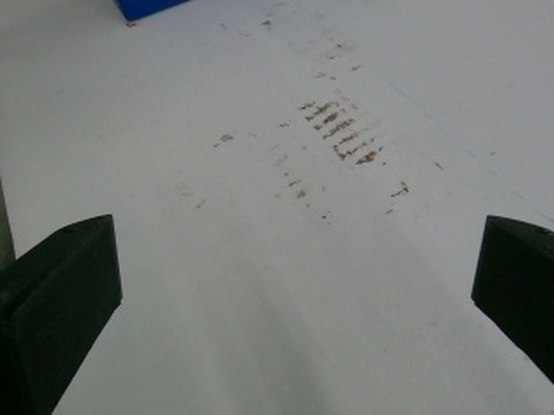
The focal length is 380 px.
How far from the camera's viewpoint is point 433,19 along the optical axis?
0.340 meters

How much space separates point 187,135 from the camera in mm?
281

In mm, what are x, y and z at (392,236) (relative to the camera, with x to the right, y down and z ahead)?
(70, 17, 232)

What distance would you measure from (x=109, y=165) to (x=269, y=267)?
14.3cm

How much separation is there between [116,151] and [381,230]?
19.8 cm

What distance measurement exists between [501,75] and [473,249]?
16.0 centimetres

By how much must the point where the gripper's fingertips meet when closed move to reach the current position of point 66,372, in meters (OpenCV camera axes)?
(-0.044, 0.023, -0.044)

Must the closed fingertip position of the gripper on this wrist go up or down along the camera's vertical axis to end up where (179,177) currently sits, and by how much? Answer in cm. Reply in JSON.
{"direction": "up", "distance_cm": 3.0}

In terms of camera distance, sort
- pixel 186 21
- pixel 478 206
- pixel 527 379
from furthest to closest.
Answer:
pixel 186 21 > pixel 478 206 > pixel 527 379

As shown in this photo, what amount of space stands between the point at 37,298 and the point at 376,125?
10.08 inches

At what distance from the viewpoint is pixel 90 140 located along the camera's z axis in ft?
0.930

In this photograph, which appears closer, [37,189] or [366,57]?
[37,189]

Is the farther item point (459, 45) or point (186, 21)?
point (186, 21)

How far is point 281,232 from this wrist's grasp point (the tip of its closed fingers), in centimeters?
12.3

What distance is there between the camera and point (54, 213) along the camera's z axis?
0.820ft

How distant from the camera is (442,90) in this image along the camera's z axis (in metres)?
0.294

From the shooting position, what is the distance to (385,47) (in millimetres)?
324

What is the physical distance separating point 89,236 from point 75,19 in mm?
387

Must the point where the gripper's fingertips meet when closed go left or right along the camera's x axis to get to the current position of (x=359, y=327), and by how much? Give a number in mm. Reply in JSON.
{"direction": "right", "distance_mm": 40}

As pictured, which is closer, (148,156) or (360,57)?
(148,156)

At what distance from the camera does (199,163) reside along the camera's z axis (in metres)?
0.267

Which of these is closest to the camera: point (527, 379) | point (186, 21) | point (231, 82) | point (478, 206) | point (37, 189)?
point (527, 379)

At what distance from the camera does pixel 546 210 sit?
0.237 meters

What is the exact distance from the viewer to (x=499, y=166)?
255 millimetres

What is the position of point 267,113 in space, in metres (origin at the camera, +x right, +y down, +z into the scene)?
(-0.008, -0.073, 0.289)

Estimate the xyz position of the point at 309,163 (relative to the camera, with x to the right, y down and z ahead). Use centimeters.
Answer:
(2.2, -3.1, 26.3)

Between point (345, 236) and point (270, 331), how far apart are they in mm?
73
